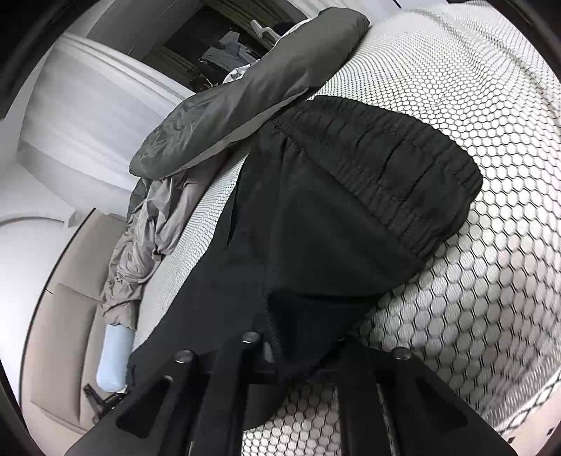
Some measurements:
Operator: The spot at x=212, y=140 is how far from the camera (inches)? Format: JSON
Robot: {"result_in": 19.8}
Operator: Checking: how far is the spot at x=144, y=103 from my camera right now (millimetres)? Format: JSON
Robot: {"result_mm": 1325}
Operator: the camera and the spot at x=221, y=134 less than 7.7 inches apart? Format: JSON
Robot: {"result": false}
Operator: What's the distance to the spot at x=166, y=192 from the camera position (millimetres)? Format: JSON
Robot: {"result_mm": 675}
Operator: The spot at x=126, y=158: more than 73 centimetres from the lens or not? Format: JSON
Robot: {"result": true}
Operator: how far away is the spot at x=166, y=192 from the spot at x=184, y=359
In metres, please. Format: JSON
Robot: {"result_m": 0.755}
